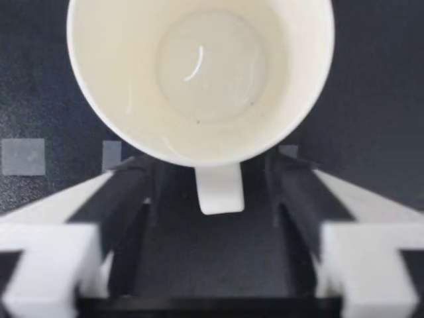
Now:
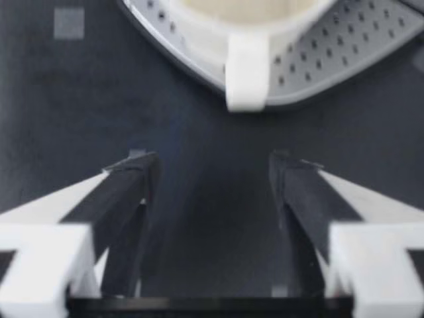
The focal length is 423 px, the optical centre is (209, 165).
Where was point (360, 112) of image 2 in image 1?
out of view
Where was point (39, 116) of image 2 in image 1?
out of view
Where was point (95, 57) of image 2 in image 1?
out of view
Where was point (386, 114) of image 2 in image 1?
out of view
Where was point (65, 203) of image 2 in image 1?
on the gripper
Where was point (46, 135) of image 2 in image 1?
out of view
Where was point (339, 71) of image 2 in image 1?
out of view
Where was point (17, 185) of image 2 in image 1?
out of view
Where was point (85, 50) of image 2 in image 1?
out of view
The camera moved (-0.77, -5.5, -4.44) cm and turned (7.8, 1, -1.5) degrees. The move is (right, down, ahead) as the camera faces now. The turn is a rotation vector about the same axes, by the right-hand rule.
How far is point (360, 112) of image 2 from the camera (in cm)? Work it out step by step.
Match in image 1: out of view, so can't triangulate
Depth ≈ 25.7 cm
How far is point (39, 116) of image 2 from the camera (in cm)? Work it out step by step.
Match in image 1: out of view, so can't triangulate
Depth ≈ 26.0 cm
